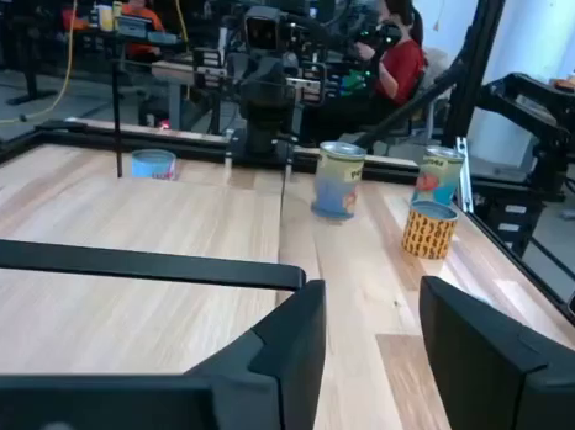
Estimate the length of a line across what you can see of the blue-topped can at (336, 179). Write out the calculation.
Actual size ≈ 6.0 cm
Edge pixels: (316, 176), (358, 183)
Apparent size = √((358 − 316)² + (183 − 176)²) = 43 px
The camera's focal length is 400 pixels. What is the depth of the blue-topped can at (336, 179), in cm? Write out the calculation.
Depth = focal length × actual size / apparent size = 400 × 6.0 / 43 = 55.8 cm
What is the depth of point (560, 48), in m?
3.223
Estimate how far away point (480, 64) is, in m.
0.728
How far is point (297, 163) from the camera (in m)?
0.743
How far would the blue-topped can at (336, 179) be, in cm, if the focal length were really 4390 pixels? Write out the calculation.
Depth = focal length × actual size / apparent size = 4390 × 6.0 / 43 = 612.6 cm
